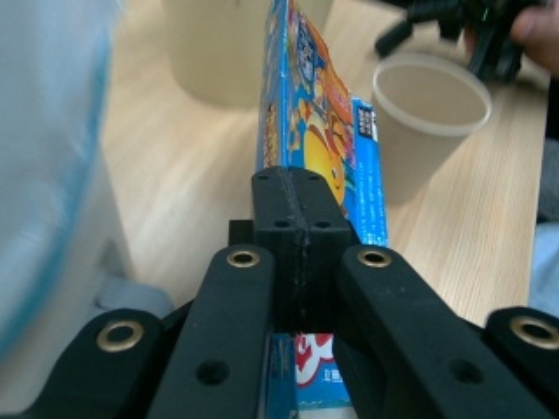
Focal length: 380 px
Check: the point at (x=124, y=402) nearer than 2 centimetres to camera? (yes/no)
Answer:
no
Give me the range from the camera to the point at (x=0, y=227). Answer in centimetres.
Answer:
The camera is 7.1 centimetres from the point at (x=0, y=227).
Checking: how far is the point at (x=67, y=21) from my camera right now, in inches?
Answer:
Depth: 3.1 inches.
